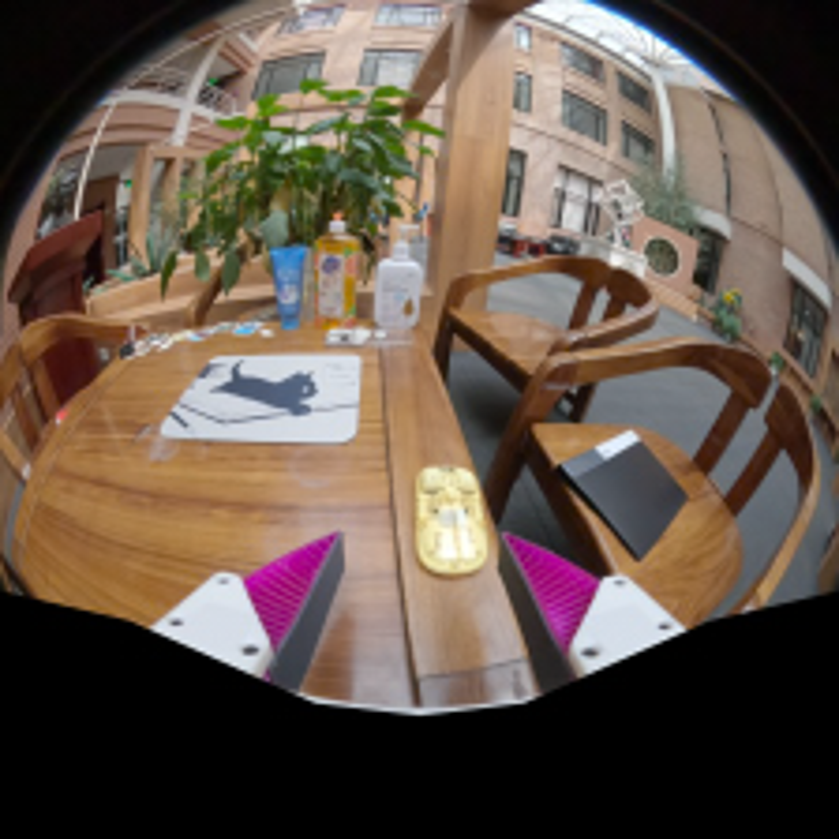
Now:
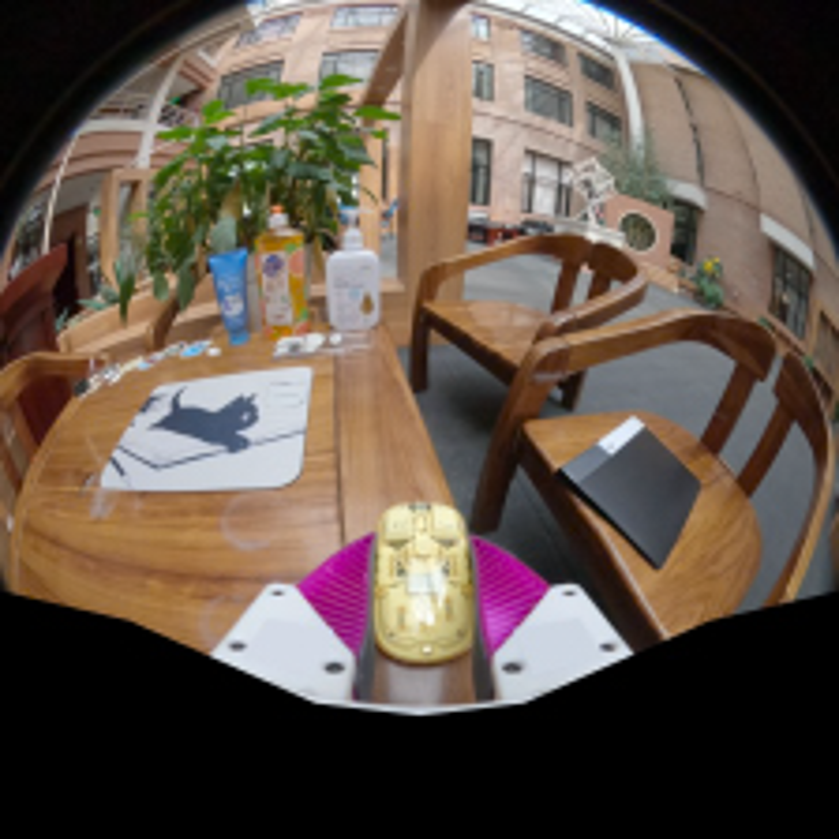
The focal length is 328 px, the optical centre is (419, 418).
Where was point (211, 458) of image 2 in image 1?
[275, 419]
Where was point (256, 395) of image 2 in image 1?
[313, 373]
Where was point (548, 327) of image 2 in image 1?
[562, 343]
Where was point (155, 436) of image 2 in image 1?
[217, 397]
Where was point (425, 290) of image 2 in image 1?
[452, 297]
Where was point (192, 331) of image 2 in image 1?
[231, 311]
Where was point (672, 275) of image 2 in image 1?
[691, 303]
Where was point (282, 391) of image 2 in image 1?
[336, 372]
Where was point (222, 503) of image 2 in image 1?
[289, 453]
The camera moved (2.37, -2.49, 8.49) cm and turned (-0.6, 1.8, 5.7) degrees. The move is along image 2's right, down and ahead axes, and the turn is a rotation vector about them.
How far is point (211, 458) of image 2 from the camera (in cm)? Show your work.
In image 1: (275, 419)
Lens distortion: too large to triangulate
Depth ≈ 26.9 cm
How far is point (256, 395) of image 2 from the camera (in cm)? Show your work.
In image 1: (313, 373)
Lens distortion: too large to triangulate
Depth ≈ 35.8 cm
